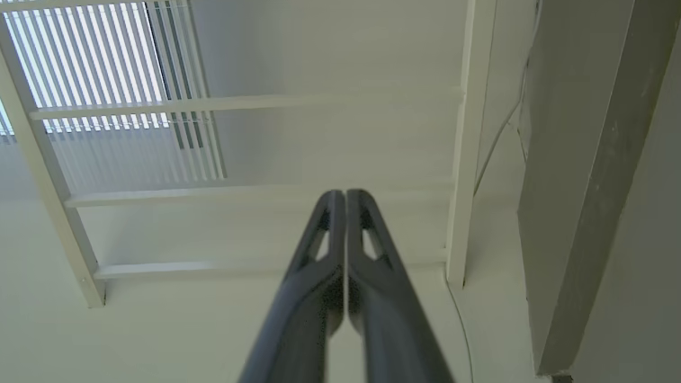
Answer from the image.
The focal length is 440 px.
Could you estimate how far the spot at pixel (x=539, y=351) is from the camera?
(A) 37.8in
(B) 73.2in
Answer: A
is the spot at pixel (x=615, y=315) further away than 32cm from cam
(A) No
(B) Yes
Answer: B
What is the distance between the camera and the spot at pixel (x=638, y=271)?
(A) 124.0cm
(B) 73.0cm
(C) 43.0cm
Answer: B
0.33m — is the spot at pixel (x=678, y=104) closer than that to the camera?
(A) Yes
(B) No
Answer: B
